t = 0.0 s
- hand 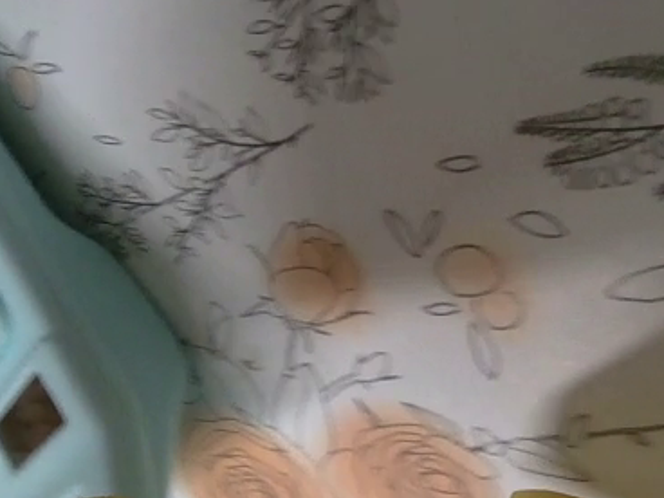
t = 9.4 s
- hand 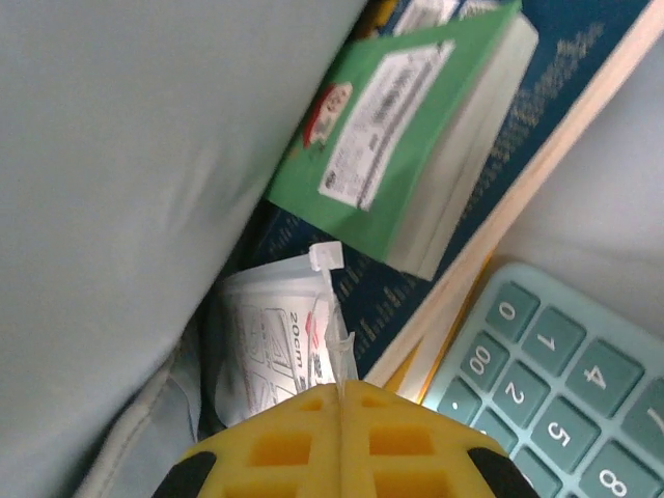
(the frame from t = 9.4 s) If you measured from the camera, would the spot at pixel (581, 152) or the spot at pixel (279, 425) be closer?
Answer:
spot at pixel (279, 425)
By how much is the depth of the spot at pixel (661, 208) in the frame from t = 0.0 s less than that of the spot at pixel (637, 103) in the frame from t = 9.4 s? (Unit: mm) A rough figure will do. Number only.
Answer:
97
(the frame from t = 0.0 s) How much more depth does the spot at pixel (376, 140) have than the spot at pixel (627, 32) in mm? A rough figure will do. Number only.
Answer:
21
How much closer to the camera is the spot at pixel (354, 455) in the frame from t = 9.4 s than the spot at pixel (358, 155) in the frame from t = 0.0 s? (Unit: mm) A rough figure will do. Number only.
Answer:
33
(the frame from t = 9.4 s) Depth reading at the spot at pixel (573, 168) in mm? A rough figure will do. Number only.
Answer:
187
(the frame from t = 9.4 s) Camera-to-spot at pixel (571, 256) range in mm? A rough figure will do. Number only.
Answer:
179
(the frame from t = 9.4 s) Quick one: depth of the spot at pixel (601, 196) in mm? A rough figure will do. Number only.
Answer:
176
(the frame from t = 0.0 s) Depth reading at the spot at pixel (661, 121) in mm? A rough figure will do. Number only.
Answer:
74
